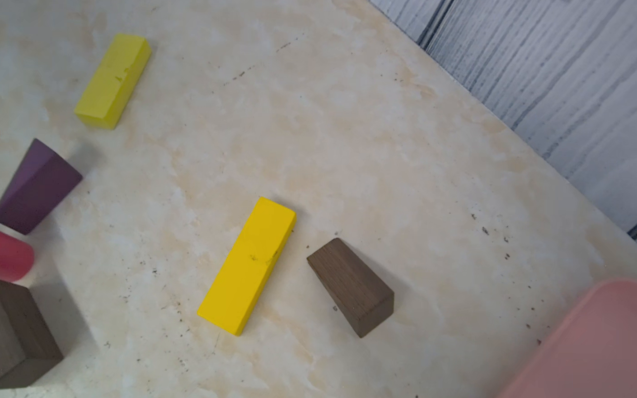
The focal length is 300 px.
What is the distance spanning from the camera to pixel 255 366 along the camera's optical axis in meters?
0.186

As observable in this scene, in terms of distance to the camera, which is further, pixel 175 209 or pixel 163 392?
pixel 175 209

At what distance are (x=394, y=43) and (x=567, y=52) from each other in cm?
13.8

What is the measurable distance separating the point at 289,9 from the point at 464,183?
0.244 meters

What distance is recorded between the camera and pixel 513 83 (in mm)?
290

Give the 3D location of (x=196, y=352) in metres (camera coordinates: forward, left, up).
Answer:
(0.187, 0.083, -0.096)

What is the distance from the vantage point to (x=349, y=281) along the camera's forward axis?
0.202 m

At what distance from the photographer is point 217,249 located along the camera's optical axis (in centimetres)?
22.1

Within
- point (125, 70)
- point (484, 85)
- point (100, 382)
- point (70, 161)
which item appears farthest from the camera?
point (484, 85)

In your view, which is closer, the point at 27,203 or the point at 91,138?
the point at 27,203

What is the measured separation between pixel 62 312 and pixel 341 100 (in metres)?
0.275

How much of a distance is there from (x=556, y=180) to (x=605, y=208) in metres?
0.041

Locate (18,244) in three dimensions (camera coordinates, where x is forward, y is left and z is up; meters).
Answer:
(0.198, 0.217, -0.030)

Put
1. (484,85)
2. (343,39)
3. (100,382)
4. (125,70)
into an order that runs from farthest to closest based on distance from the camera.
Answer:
(343,39) > (484,85) > (125,70) > (100,382)

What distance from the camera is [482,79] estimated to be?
0.308 meters

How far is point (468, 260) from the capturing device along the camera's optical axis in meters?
0.230

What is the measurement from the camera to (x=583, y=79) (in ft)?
0.842

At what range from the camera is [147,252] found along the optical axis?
0.710 ft

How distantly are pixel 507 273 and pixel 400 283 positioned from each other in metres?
0.078

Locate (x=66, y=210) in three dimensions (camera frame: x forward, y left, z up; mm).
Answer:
(228, 203, -9)

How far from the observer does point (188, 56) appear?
0.309 m

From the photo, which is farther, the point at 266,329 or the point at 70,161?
the point at 70,161

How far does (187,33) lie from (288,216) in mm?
227
